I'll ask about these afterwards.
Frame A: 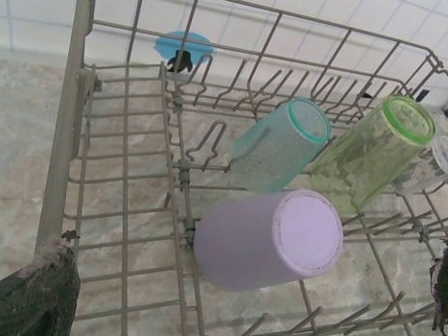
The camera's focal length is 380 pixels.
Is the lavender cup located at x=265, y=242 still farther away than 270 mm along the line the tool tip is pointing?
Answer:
no
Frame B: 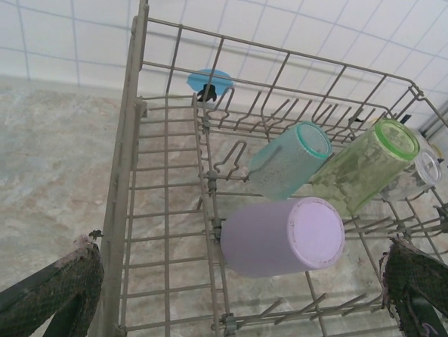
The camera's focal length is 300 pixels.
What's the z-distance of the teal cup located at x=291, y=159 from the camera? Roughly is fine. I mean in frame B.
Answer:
360 mm
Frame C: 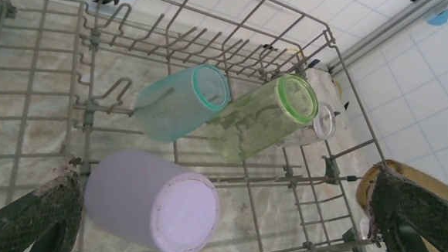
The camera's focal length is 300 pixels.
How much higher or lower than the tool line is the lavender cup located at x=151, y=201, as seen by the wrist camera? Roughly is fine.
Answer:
down 101 mm
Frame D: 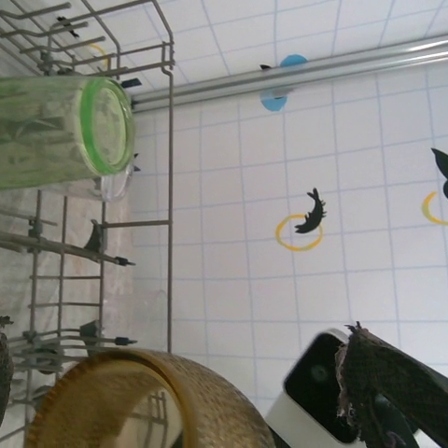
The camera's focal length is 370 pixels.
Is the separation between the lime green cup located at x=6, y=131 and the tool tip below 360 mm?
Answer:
yes
